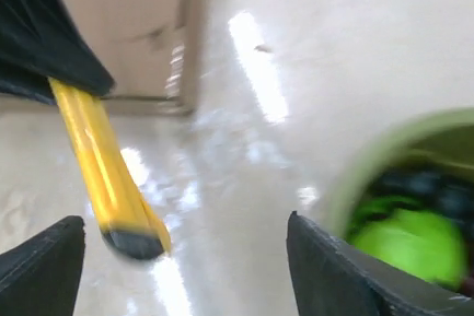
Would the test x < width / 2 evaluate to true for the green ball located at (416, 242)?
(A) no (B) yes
A
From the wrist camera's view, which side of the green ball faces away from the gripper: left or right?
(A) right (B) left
A
